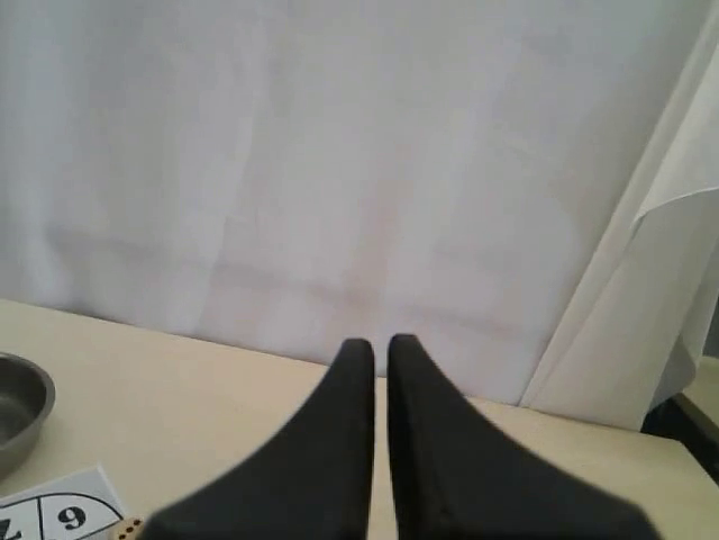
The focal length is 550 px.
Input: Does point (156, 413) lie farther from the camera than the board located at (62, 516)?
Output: Yes
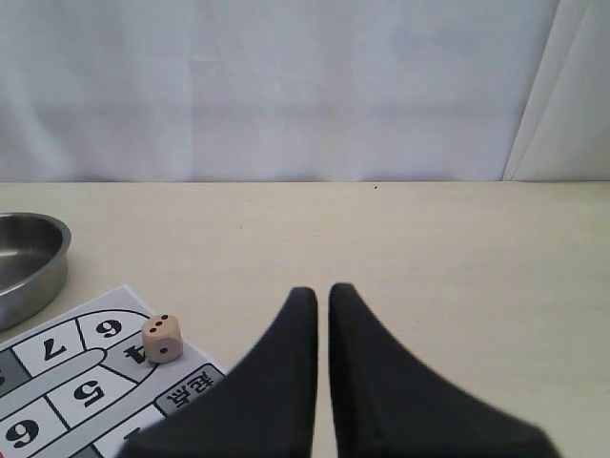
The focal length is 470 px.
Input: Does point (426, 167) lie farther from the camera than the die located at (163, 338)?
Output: Yes
